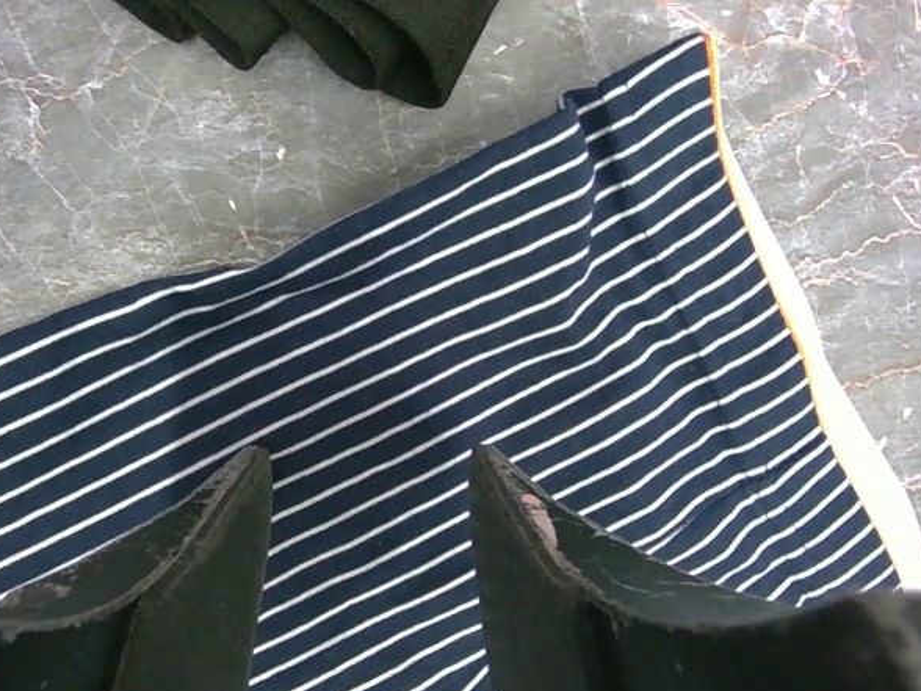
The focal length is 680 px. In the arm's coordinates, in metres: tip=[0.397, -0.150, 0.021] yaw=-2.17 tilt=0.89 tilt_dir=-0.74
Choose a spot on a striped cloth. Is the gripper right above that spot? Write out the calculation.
Striped cloth: pixel (525, 312)
Where the gripper would land: (364, 459)
Gap right in the picture ≈ 0.038 m
Gap up in the picture ≈ 0.033 m
Picture right, in the arm's axes = (cos(yaw), sin(yaw)) = (cos(-2.17), sin(-2.17)) = (-0.564, -0.826)
Picture up, in the arm's axes = (-sin(yaw), cos(yaw)) = (0.826, -0.564)
Move = gap right · picture right + gap up · picture up = 0.038 · (-0.564, -0.826) + 0.033 · (0.826, -0.564) = (0.006, -0.050) m
New position = tip + move = (0.397, -0.150) + (0.006, -0.050) = (0.403, -0.200) m
Distance to move = √(0.006² + (-0.050)²) = 0.050 m
Lined up (within 0.02 m)? 0.050 ≥ 0.02, so no
